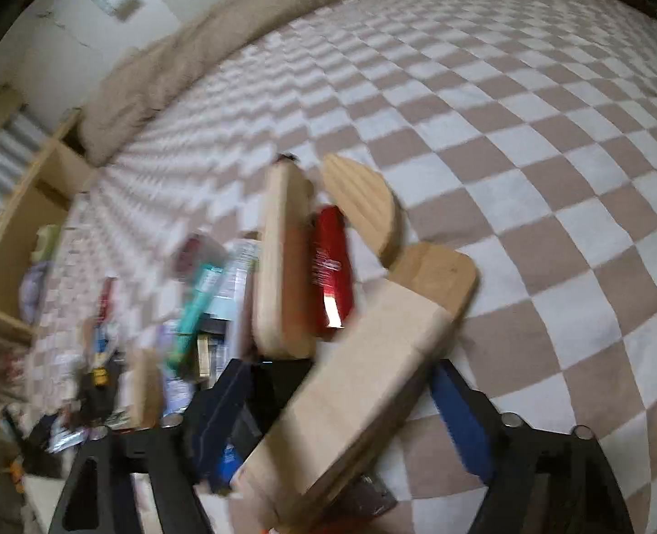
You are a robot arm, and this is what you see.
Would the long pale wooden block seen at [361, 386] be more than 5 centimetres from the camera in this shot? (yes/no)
Yes
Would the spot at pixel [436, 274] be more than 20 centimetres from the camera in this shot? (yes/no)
No
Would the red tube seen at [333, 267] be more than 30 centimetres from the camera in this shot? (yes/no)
No
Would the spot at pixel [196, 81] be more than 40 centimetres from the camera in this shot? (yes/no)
Yes
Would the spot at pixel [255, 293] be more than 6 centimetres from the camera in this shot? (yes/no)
Yes
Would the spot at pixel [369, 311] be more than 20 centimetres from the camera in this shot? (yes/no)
No
